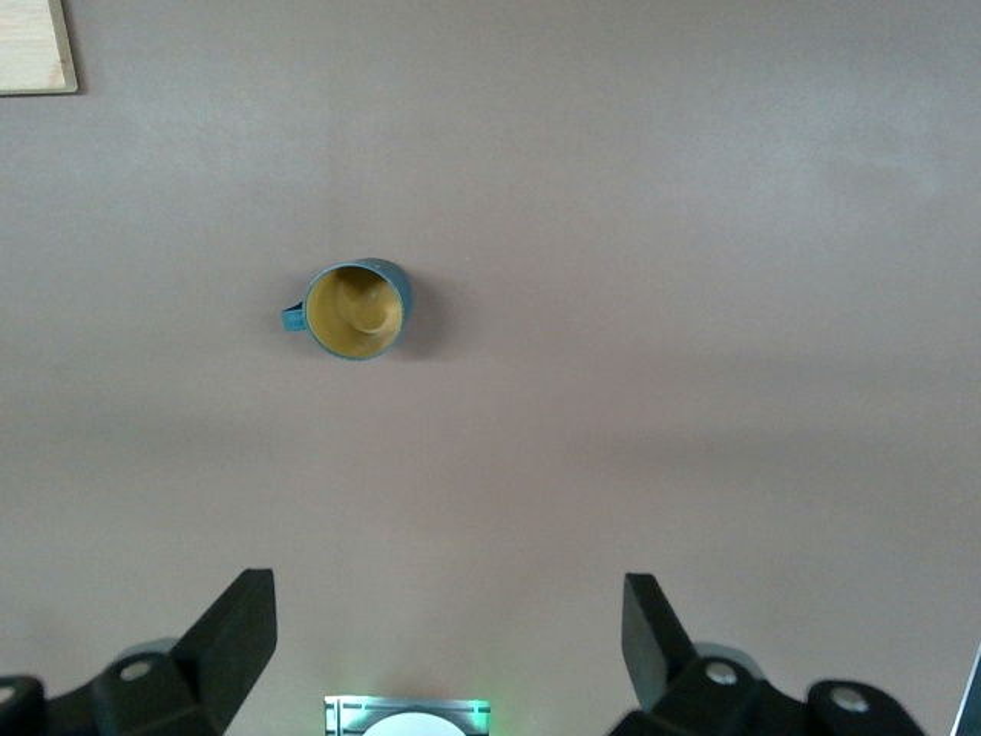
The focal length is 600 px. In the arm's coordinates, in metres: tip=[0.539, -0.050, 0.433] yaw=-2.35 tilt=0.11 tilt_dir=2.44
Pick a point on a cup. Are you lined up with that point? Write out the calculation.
Cup: at (356, 307)
Spot straight below the gripper: (474, 330)
Offset right in the picture ≈ -0.114 m
Offset up in the picture ≈ 0.025 m
Picture right, in the arm's axes = (cos(yaw), sin(yaw)) = (cos(-2.35), sin(-2.35)) = (-0.703, -0.711)
Picture up, in the arm's axes = (-sin(yaw), cos(yaw)) = (0.711, -0.703)
Move = offset right × picture right + offset up × picture up = -0.114 × (-0.703, -0.711) + 0.025 × (0.711, -0.703) = (0.098, 0.063) m
Target = tip + move = (0.539, -0.050) + (0.098, 0.063) = (0.637, 0.013) m
Distance to move = √(0.098² + 0.063²) = 0.117 m
Lined up (within 0.02 m)? 0.117 ≥ 0.02, so no
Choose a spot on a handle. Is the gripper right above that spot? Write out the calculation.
Handle: at (295, 322)
Spot straight below the gripper: (474, 330)
Offset right in the picture ≈ -0.153 m
Offset up in the picture ≈ 0.021 m
Picture right, in the arm's axes = (cos(yaw), sin(yaw)) = (cos(-2.35), sin(-2.35)) = (-0.703, -0.711)
Picture up, in the arm's axes = (-sin(yaw), cos(yaw)) = (0.711, -0.703)
Move = offset right × picture right + offset up × picture up = -0.153 × (-0.703, -0.711) + 0.021 × (0.711, -0.703) = (0.122, 0.094) m
Target = tip + move = (0.539, -0.050) + (0.122, 0.094) = (0.661, 0.044) m
Distance to move = √(0.122² + 0.094²) = 0.154 m
Lined up (within 0.02 m)? 0.154 ≥ 0.02, so no
